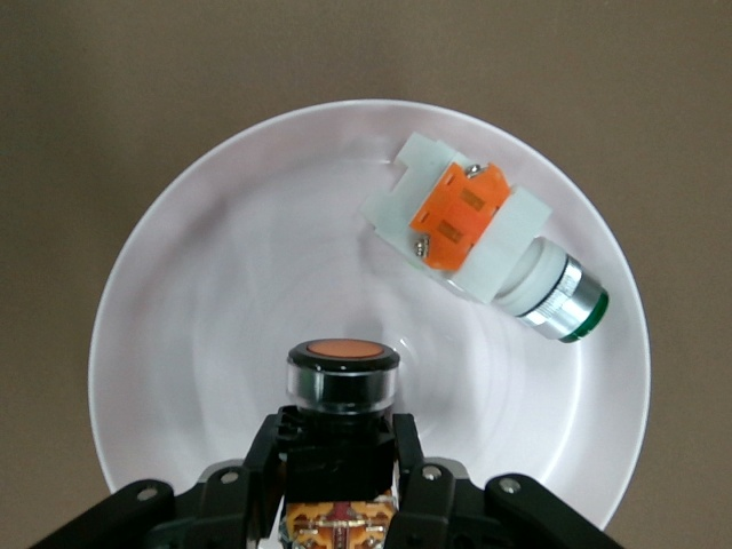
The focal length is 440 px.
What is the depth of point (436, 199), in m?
0.134
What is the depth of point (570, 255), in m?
0.144
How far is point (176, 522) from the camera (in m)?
0.105
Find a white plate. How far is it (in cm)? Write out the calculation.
Position in the image: (255, 257)
Opposite edges: (107, 283), (643, 325)
Size in pixels = √((643 - 107)² + (325 - 283)²) = 538 px
Real size ≈ 17.6 cm
Depth = focal length × real size / size in pixels = 440 × 17.6 / 538 = 14.4 cm
